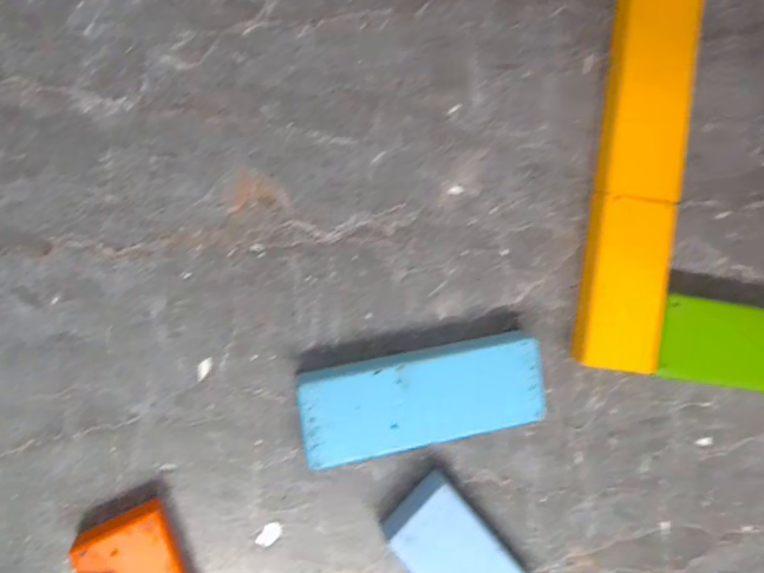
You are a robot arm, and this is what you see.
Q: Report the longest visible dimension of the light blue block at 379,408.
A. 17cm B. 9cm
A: B.
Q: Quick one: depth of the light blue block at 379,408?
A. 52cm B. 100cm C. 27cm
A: C.
